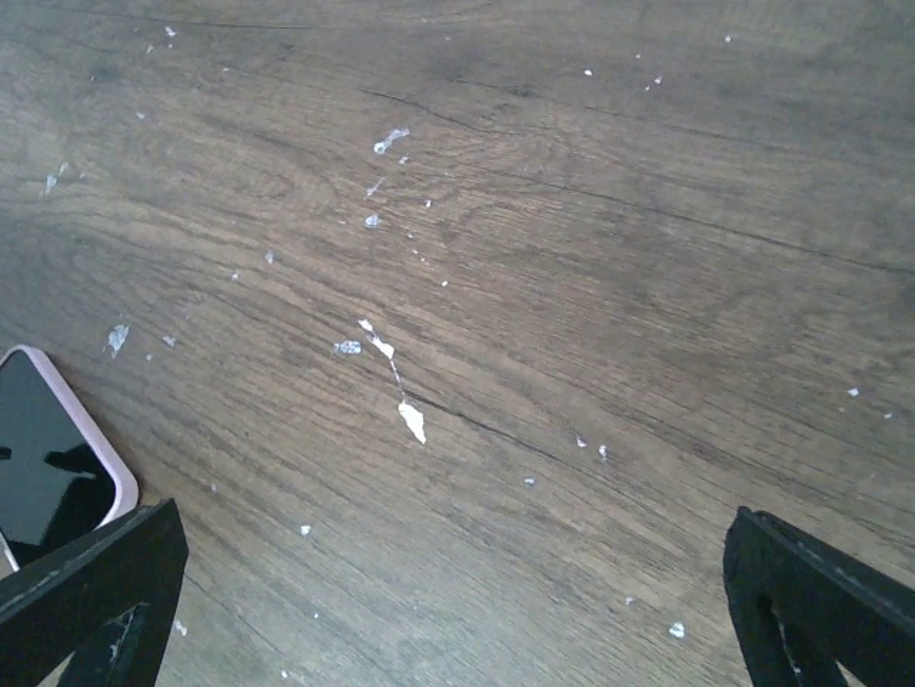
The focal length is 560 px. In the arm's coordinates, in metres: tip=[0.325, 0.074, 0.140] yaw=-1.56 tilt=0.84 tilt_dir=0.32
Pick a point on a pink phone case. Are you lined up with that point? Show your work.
Pink phone case: at (125, 485)
Spot straight below the gripper: (572, 545)
Gap right in the picture ≈ -0.224 m
Gap up in the picture ≈ 0.027 m
Picture right, in the arm's axes = (cos(yaw), sin(yaw)) = (cos(-1.56), sin(-1.56)) = (0.011, -1.000)
Picture up, in the arm's axes = (-sin(yaw), cos(yaw)) = (1.000, 0.011)
Move = gap right × picture right + gap up × picture up = -0.224 × (0.011, -1.000) + 0.027 × (1.000, 0.011) = (0.025, 0.224) m
Target = tip + move = (0.325, 0.074) + (0.025, 0.224) = (0.350, 0.298) m
Length of the move = √(0.025² + 0.224²) = 0.225 m
Lined up (within 0.02 m)? 0.225 ≥ 0.02, so no
